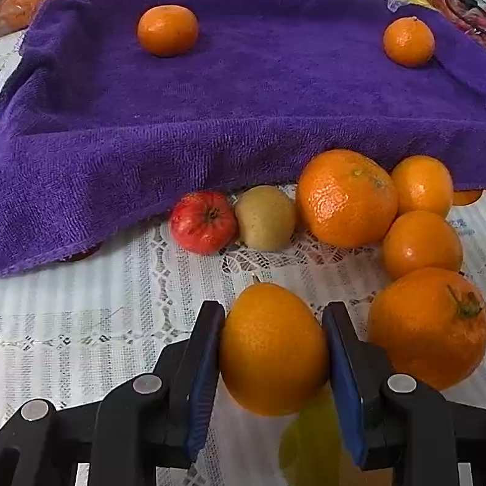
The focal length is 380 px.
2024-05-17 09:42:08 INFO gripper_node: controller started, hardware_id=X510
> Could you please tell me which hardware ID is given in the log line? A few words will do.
X510
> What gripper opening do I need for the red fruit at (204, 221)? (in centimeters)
Somewhere near 2.5 centimetres.
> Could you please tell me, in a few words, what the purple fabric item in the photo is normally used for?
Drying or wiping things
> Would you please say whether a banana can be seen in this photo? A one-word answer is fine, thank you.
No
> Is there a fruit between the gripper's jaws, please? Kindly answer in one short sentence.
Yes, there is a fruit between the jaws.
